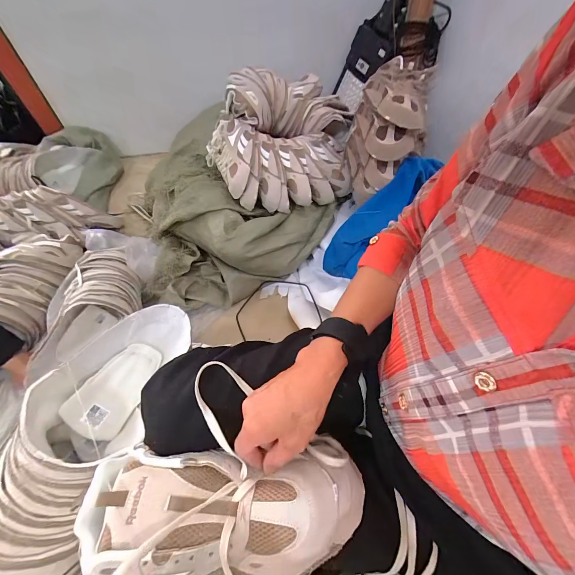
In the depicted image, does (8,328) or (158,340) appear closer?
(158,340)

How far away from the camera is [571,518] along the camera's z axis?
133 mm

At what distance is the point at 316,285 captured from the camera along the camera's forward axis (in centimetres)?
86.9

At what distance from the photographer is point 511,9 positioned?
1.002 meters

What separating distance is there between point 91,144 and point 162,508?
1340 mm

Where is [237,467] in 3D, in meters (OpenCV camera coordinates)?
(-0.050, 0.180, 0.286)

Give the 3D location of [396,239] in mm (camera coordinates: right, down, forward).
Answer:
(122, -54, 319)

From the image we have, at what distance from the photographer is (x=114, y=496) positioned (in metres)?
0.248

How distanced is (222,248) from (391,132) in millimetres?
486

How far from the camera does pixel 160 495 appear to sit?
0.830ft

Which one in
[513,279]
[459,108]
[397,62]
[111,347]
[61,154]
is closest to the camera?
[513,279]

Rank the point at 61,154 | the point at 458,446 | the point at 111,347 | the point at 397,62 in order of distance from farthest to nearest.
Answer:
the point at 61,154 → the point at 397,62 → the point at 111,347 → the point at 458,446

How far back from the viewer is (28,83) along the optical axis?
94.5 cm

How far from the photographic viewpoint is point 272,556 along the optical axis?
24.9 cm

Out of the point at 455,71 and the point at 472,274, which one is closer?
the point at 472,274

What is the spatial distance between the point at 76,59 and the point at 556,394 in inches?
51.22

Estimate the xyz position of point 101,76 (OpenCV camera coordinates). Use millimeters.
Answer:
(-582, -660, 893)

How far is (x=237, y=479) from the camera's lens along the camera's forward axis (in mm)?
280

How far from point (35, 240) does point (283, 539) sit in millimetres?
928

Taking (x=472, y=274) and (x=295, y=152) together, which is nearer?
(x=472, y=274)

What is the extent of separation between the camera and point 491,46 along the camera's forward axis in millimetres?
1039

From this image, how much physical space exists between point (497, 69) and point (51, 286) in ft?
5.588

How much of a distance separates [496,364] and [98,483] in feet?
1.209
